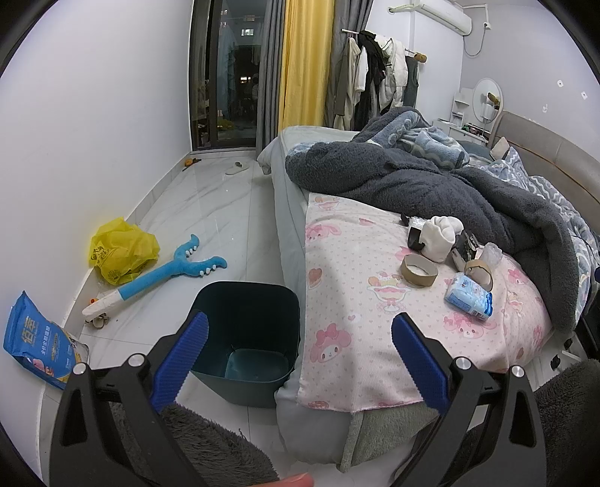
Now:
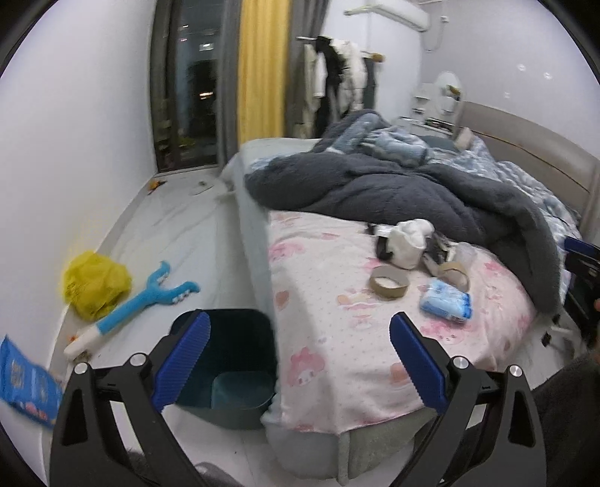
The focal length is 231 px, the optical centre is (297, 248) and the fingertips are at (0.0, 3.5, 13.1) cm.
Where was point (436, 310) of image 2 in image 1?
[460, 303]
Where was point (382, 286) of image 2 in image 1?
[413, 273]
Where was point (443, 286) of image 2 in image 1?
[469, 282]
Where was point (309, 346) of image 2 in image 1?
[337, 323]
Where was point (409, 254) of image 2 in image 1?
[440, 248]
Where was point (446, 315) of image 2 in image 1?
[469, 309]
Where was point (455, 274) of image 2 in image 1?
[481, 272]
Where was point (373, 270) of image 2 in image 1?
[405, 258]
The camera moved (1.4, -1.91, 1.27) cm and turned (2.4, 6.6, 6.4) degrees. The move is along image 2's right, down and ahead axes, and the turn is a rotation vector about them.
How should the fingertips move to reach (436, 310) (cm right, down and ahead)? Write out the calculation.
In image 1: (460, 303)
Lens distortion: too large to triangulate
Estimated depth ≈ 24.3 cm
Right of the camera ≈ 17.2 cm
Down from the camera ≈ 7.7 cm
Offset = (right, down, depth) − fingertips = (17.2, 7.7, 24.3) − (0.0, 3.5, 13.1) = (17.2, 4.2, 11.2) cm
Between the fingers? no
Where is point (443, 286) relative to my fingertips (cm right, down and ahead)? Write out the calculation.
In image 1: (469, 282)
Lens distortion: too large to triangulate
Estimated depth ≈ 26.4 cm
Right of the camera ≈ 19.7 cm
Down from the camera ≈ 5.2 cm
Offset = (right, down, depth) − fingertips = (19.7, 5.2, 26.4) − (0.0, 3.5, 13.1) = (19.7, 1.7, 13.3) cm
Between the fingers? no
